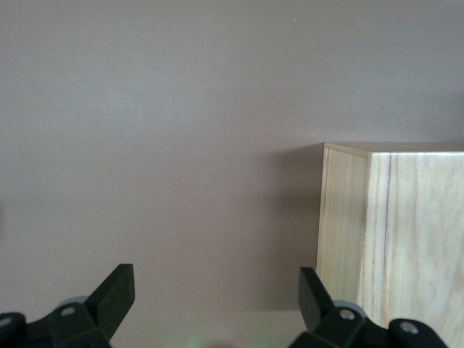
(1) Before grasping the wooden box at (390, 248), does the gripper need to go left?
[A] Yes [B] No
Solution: [B]
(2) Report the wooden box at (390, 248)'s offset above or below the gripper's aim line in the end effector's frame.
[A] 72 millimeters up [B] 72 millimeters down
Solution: [B]
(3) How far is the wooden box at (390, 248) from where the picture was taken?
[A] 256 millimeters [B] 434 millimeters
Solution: [B]
